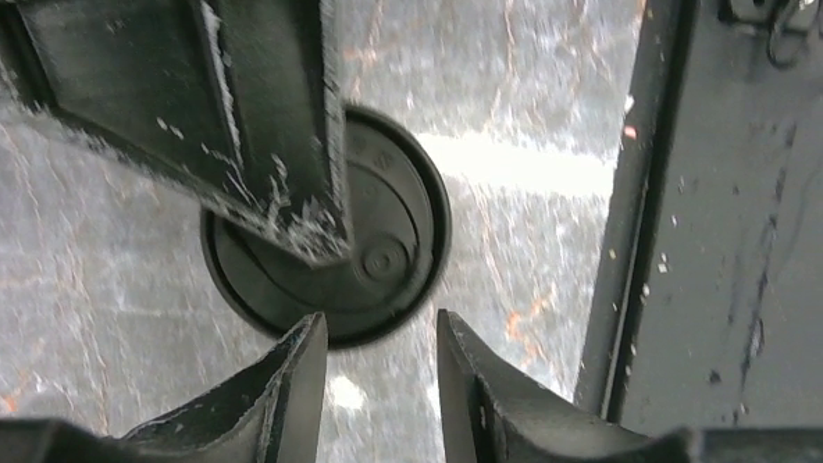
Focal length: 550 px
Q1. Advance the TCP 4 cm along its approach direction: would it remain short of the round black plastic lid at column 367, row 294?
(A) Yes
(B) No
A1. (B) No

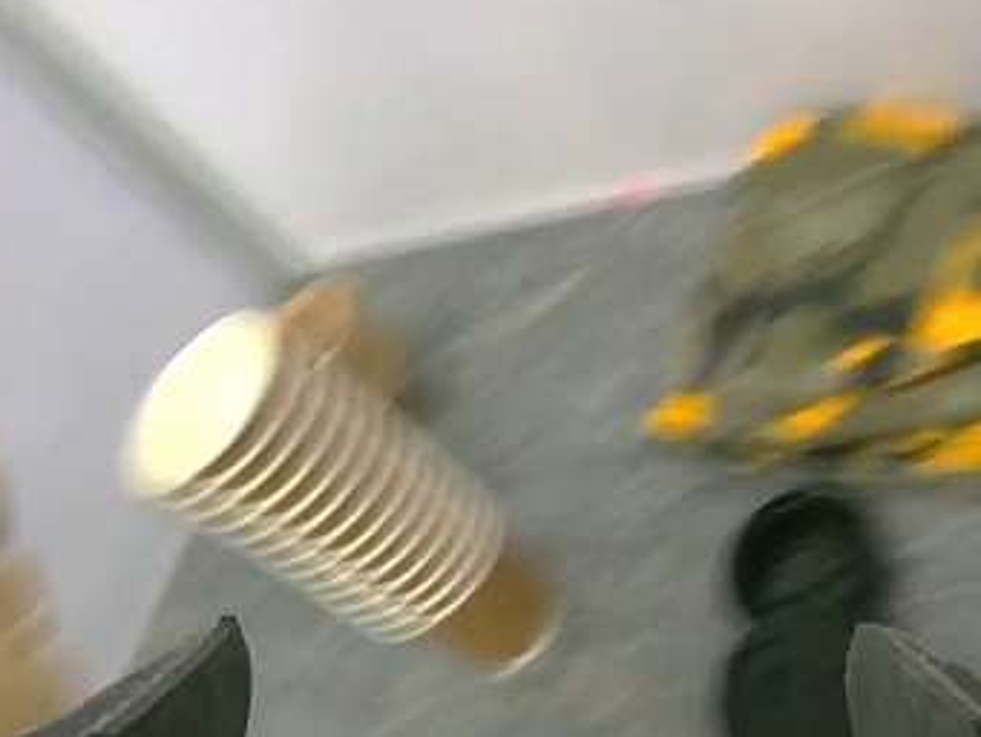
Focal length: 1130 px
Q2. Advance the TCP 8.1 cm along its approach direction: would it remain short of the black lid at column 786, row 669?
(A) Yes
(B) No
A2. (A) Yes

